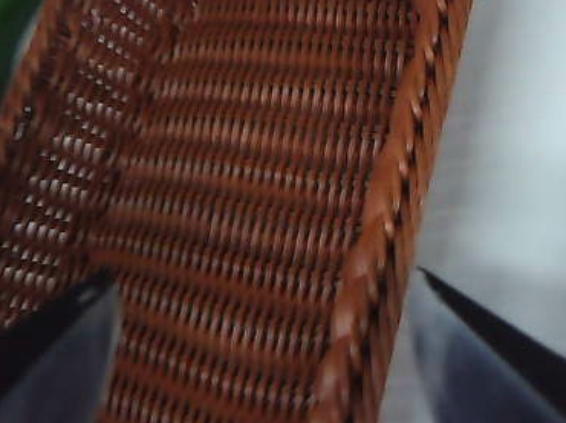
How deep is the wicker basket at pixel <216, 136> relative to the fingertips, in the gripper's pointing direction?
Something like 19.9 centimetres.
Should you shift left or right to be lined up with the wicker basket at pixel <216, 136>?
The wicker basket at pixel <216, 136>? left.
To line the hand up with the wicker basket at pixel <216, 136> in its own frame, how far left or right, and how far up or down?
You'd move 2.3 centimetres to the left and 3.7 centimetres down.
